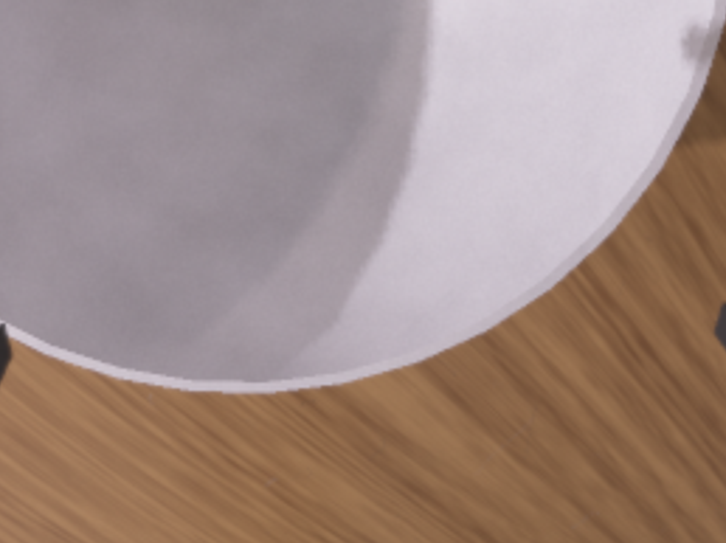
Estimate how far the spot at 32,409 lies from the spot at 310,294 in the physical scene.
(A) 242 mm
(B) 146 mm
B

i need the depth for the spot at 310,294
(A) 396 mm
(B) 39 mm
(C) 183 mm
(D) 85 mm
C

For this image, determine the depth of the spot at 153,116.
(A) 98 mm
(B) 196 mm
B

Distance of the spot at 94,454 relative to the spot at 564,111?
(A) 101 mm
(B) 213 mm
B

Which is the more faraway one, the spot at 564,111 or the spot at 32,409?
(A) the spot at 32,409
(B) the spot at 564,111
A

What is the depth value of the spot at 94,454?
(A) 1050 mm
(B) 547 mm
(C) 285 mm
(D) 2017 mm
C

